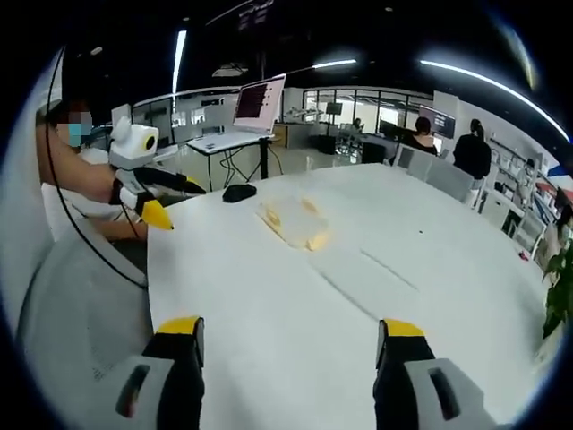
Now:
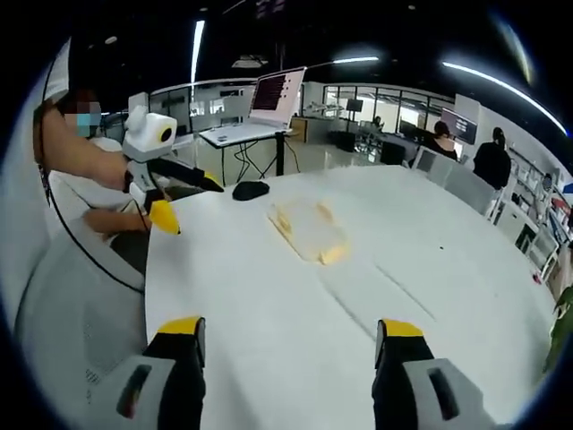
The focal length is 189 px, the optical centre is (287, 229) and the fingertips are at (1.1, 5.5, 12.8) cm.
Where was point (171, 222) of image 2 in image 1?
[164, 220]
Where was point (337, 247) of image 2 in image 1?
[323, 235]
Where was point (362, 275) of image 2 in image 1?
[348, 258]
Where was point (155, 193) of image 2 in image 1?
[146, 194]
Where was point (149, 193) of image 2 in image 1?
[140, 195]
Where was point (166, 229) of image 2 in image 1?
[160, 226]
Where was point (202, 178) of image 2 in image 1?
[185, 182]
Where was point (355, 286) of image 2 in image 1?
[343, 267]
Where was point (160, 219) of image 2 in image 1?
[153, 218]
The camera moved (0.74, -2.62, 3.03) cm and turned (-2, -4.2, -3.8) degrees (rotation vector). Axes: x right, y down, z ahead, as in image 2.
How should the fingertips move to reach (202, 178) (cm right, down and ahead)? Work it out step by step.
Same point in image 1: (185, 182)
Lens distortion: too large to triangulate
Depth ≈ 29.4 cm
Right of the camera ≈ -14.7 cm
Down from the camera ≈ -8.7 cm
Offset = (right, down, depth) − fingertips = (-14.7, -8.7, 29.4) − (1.1, 5.5, 12.8) = (-15.8, -14.2, 16.6) cm
Between the fingers? no
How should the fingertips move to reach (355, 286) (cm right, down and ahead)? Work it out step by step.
Same point in image 1: (343, 267)
Lens distortion: too large to triangulate
Depth ≈ 26.9 cm
Right of the camera ≈ 10.5 cm
Down from the camera ≈ 8.8 cm
Offset = (right, down, depth) − fingertips = (10.5, 8.8, 26.9) − (1.1, 5.5, 12.8) = (9.4, 3.3, 14.1) cm
Between the fingers? no
